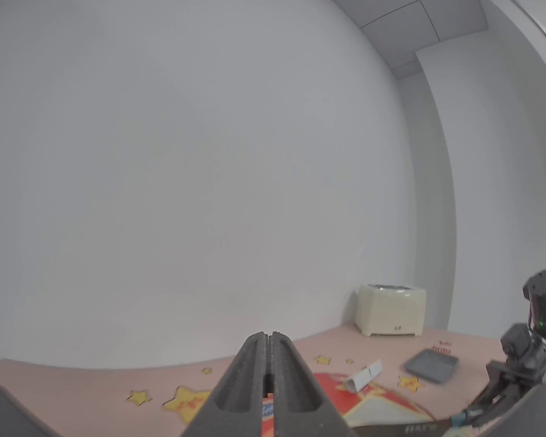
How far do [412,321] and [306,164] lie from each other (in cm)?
62.9

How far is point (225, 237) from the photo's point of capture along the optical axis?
1.277 ft

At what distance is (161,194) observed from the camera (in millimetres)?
331

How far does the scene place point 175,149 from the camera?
35.8cm

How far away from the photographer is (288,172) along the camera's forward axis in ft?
1.696

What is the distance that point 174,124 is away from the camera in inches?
14.07

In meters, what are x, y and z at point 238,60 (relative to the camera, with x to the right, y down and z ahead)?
(-0.094, -0.455, 0.480)

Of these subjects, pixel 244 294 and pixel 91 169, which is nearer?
pixel 91 169

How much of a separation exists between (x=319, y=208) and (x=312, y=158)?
0.153 m

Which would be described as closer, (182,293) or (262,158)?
(182,293)

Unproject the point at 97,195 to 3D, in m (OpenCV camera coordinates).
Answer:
(-0.294, -0.045, 0.262)

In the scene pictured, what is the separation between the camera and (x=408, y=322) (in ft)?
1.778

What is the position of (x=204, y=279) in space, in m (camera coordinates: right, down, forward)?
(-0.129, 0.114, 0.346)

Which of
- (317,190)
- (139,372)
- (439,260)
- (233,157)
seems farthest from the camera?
(439,260)

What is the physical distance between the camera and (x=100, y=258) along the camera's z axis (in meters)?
0.249

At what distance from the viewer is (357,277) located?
63.6 centimetres

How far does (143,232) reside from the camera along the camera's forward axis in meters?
0.300

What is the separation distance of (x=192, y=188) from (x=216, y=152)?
0.097 meters

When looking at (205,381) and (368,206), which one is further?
(368,206)

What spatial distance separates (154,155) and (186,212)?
0.414 feet

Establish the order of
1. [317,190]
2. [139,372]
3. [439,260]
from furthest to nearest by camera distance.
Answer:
[439,260]
[317,190]
[139,372]

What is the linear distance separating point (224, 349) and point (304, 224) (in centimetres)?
35.7

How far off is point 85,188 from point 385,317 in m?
0.843
